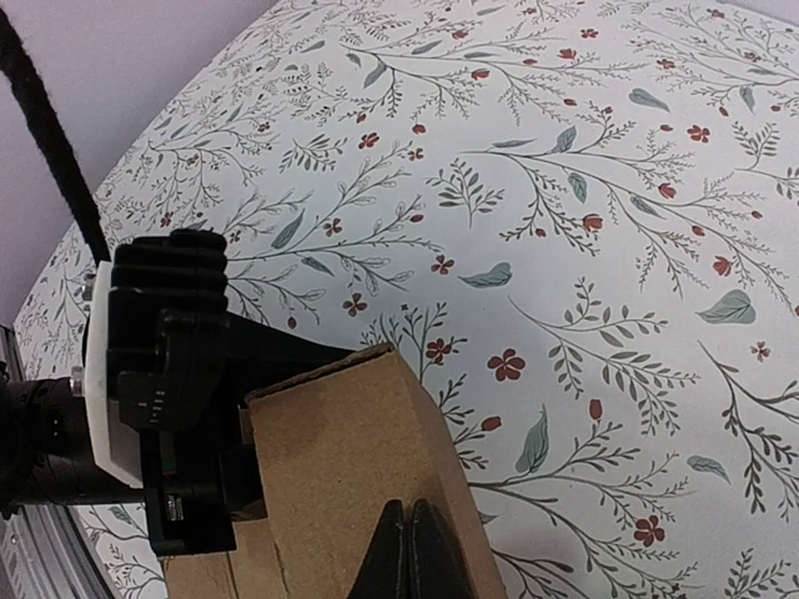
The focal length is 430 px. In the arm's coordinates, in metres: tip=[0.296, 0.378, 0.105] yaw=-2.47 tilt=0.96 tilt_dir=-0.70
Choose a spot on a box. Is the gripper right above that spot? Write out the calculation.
Box: at (351, 436)
Where the gripper would land: (465, 511)
Offset right in the image ≈ -0.016 m
Offset up in the image ≈ 0.022 m
Image right, in the arm's axes = (cos(yaw), sin(yaw)) = (cos(-2.47), sin(-2.47)) = (-0.783, -0.622)
Image up, in the arm's axes = (-sin(yaw), cos(yaw)) = (0.622, -0.783)
Move = offset right * image right + offset up * image up = -0.016 * (-0.783, -0.622) + 0.022 * (0.622, -0.783) = (0.026, -0.007) m
Target = tip + move = (0.296, 0.378) + (0.026, -0.007) = (0.322, 0.371) m
Length of the move = sqrt(0.026^2 + (-0.007)^2) = 0.027 m
Lined up (within 0.02 m)? 0.027 >= 0.02, so no
